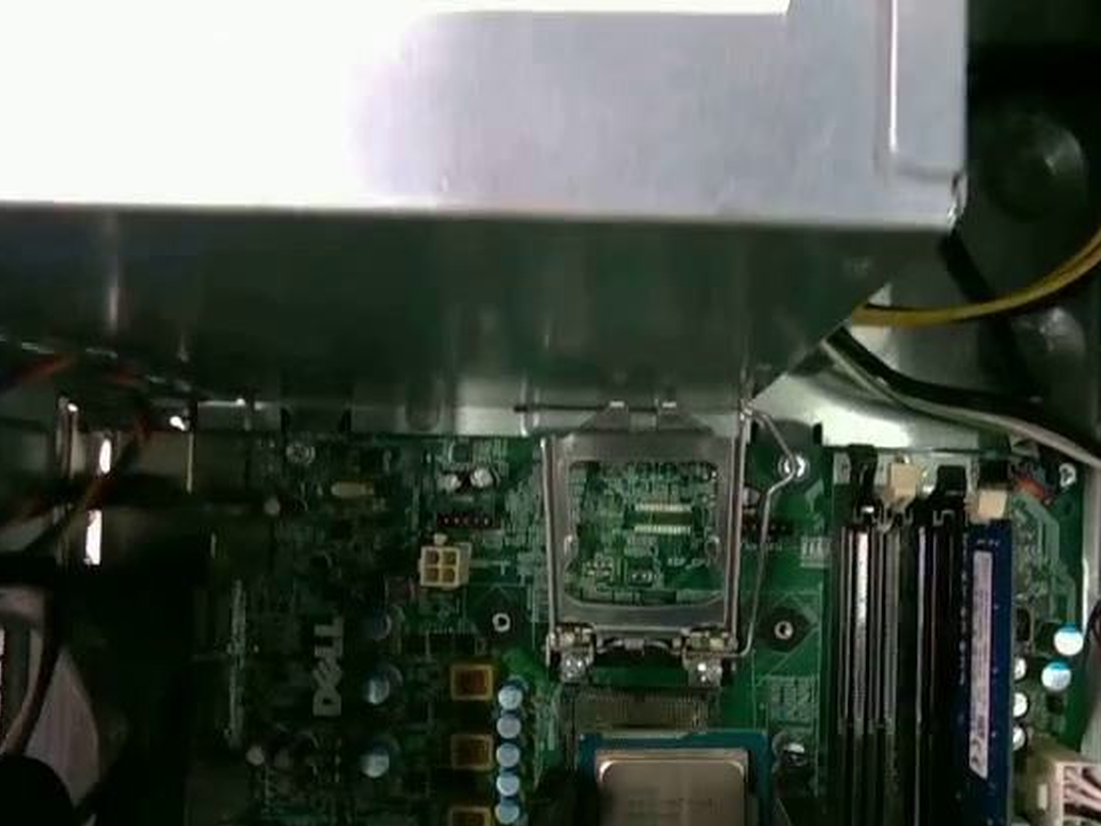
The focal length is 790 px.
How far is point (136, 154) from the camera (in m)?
0.07
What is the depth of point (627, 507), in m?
0.21
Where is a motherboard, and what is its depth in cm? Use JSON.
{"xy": [403, 689], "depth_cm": 21.1}
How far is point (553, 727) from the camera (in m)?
0.21
